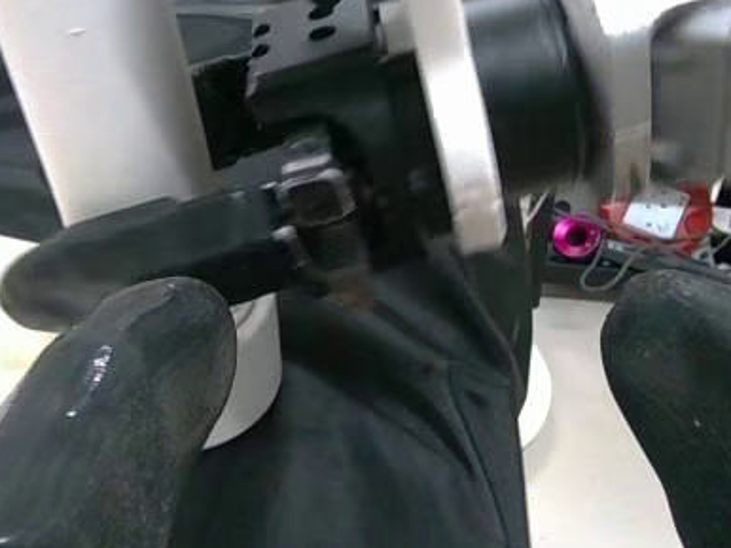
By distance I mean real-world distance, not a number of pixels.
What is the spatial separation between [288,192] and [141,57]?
0.041 meters

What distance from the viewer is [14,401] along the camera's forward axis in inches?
2.65

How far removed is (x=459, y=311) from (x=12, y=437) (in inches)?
7.43

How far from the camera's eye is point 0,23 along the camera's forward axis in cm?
14.8

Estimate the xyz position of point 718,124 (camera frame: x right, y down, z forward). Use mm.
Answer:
(69, -29, 151)

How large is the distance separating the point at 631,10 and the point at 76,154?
0.364 ft

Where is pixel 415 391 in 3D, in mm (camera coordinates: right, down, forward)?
(14, 33, 219)

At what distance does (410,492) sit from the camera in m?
0.196

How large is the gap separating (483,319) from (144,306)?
16.8cm

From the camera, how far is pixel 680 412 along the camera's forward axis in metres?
0.084

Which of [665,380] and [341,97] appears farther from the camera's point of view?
[341,97]

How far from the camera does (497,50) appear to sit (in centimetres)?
15.1

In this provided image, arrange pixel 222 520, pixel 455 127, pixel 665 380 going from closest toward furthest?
pixel 665 380
pixel 455 127
pixel 222 520

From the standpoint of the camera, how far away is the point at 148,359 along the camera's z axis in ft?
0.249

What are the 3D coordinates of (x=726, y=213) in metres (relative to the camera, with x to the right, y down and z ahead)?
(0.527, -0.089, 1.136)

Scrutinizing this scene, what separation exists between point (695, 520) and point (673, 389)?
14 millimetres

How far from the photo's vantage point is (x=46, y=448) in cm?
6.1

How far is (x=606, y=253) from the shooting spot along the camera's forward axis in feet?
3.491

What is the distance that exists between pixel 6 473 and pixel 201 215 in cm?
9.5

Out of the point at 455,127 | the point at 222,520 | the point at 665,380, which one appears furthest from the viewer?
the point at 222,520

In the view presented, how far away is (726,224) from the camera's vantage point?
1.117 meters

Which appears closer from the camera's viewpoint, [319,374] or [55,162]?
[55,162]
